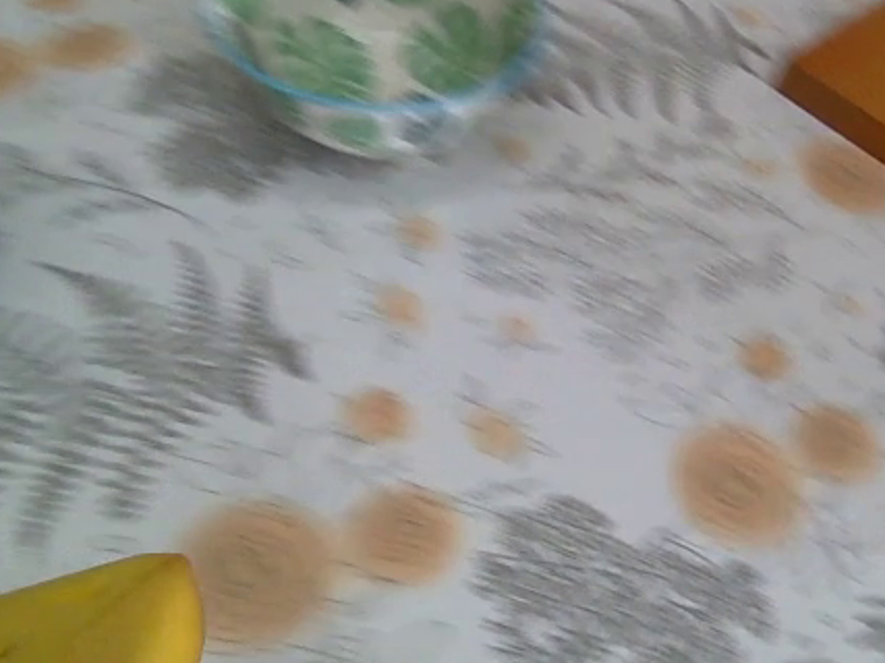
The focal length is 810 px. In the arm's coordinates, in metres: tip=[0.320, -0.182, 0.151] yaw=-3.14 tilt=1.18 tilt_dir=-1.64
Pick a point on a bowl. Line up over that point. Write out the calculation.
Bowl: at (367, 30)
Going straight down, the gripper lands: below the image
Error right in the image ≈ -0.060 m
Error up in the image ≈ 0.275 m
Image right, in the arm's axes = (cos(yaw), sin(yaw)) = (cos(-3.14), sin(-3.14)) = (-1.000, -0.002)
Image up, in the arm's axes = (-sin(yaw), cos(yaw)) = (0.002, -1.000)
Move = error right × image right + error up × image up = -0.060 × (-1.000, -0.002) + 0.275 × (0.002, -1.000) = (0.061, -0.275) m
New position = tip + move = (0.320, -0.182) + (0.061, -0.275) = (0.381, -0.457) m
Distance to move = √(0.061² + (-0.275)²) = 0.282 m
Already lined up (within 0.02 m)? 0.282 ≥ 0.02, so no
